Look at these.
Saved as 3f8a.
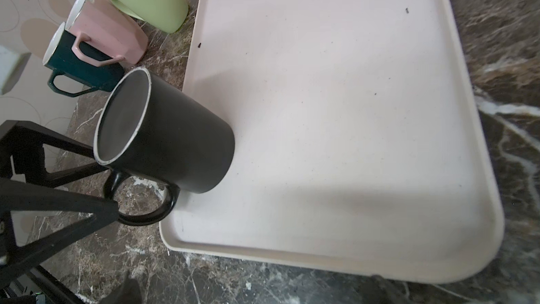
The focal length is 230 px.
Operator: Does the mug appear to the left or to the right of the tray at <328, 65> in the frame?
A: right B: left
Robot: B
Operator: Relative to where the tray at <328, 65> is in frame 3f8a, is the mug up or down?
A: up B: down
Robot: B
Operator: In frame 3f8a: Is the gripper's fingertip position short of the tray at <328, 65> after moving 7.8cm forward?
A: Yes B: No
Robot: A
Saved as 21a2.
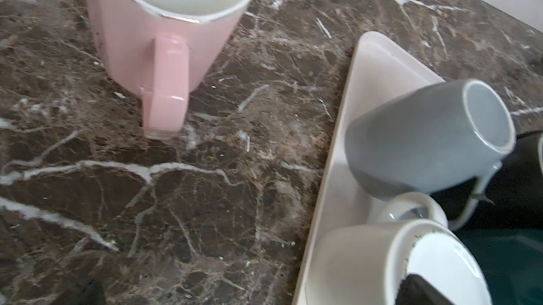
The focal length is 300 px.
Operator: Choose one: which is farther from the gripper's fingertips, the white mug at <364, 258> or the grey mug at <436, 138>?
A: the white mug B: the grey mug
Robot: B
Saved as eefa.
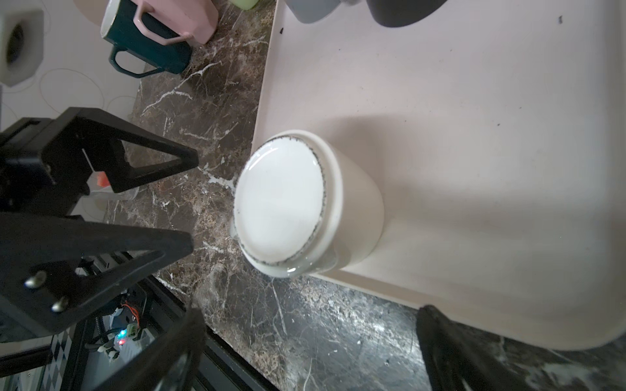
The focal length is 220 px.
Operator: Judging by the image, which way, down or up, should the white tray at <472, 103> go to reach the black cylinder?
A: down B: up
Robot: B
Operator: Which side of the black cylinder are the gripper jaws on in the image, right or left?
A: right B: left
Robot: B
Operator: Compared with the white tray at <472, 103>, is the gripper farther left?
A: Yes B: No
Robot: A
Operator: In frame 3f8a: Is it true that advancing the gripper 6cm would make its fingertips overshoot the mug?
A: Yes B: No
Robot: B
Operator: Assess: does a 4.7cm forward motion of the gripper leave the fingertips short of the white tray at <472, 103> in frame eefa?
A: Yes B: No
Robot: A
